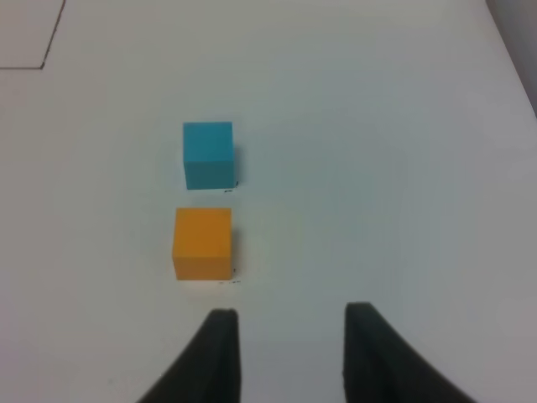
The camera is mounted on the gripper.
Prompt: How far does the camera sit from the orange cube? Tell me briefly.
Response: It's 0.361 meters away.

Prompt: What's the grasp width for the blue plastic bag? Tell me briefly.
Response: This image doesn't seem to have a blue plastic bag in it.

